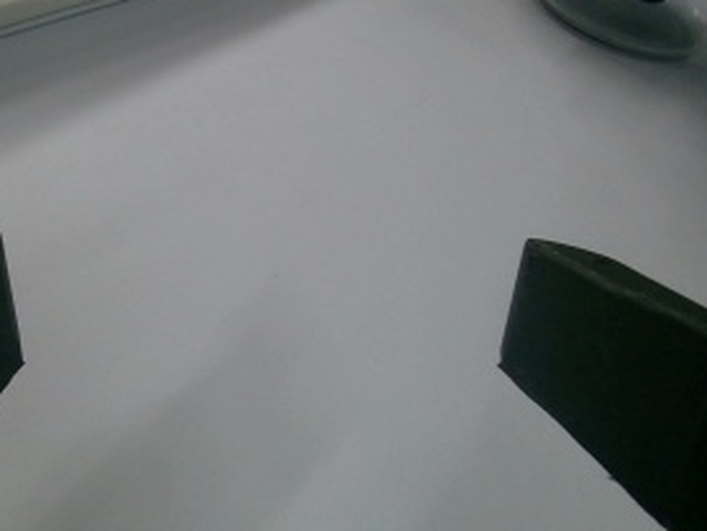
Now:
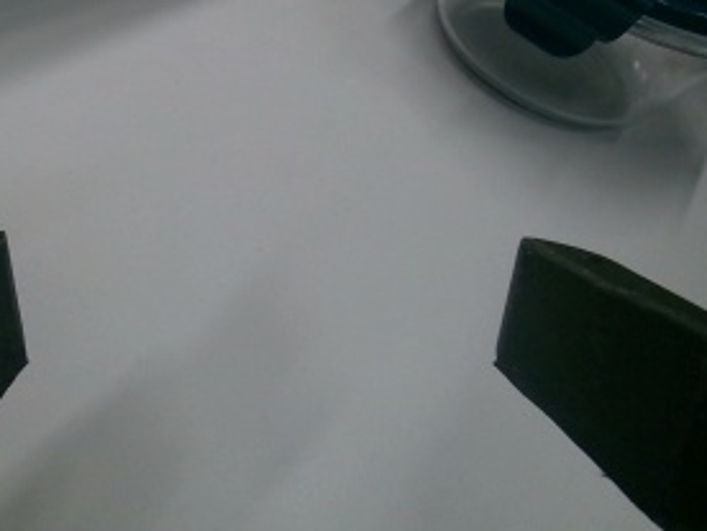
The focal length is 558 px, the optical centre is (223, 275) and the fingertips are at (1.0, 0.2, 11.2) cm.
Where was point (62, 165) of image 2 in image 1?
[86, 205]
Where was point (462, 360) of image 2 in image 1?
[482, 375]
